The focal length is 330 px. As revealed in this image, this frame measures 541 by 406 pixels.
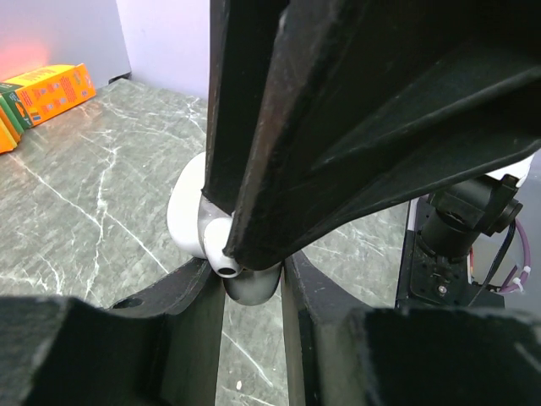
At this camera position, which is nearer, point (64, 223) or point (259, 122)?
point (259, 122)

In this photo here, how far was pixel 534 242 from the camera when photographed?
0.483 metres

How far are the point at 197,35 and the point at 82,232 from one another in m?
0.497

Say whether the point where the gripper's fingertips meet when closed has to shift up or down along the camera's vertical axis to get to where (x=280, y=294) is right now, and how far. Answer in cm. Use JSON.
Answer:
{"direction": "down", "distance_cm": 9.0}

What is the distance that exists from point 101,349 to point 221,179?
0.216 feet

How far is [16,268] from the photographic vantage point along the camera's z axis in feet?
1.315

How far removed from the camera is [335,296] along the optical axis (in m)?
0.084

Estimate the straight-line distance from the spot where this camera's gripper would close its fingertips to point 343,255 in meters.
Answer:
0.323

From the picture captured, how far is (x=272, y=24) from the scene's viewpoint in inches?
2.80

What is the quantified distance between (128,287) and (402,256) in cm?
35.7

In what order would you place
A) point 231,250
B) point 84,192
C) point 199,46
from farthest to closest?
point 199,46 → point 84,192 → point 231,250

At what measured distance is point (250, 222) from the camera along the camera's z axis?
0.078m

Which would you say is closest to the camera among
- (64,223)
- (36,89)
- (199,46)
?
(64,223)

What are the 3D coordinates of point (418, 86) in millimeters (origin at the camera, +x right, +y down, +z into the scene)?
(28, -22, 61)

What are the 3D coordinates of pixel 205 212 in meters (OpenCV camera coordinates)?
(-0.020, 0.002, 0.107)

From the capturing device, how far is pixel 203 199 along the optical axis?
0.360 ft

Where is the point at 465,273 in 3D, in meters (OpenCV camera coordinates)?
(0.254, 0.089, 0.425)

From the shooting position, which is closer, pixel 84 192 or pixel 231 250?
pixel 231 250

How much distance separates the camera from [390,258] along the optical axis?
17.72 inches

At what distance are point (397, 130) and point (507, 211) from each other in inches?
14.18

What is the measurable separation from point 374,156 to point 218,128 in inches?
1.58

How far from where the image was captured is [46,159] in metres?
0.559

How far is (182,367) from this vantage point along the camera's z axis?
0.222ft

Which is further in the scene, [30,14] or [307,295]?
[30,14]

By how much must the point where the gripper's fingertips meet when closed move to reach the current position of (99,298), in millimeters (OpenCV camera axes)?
(-191, 90, 230)

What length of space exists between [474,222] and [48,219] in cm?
54.6

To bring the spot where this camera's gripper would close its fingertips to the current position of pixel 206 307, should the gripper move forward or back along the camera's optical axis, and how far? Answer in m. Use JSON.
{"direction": "back", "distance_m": 0.057}
